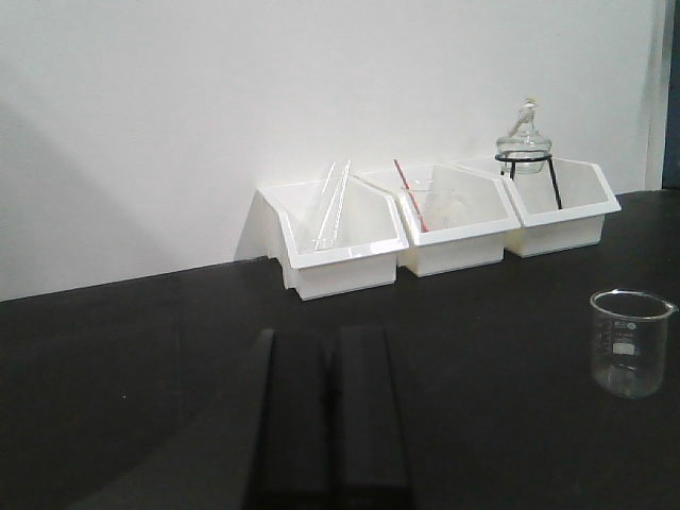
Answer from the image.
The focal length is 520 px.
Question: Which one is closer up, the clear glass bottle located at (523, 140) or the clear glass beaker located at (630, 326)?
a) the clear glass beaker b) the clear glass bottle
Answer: a

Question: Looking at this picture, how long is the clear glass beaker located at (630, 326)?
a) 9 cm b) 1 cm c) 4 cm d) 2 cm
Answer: a

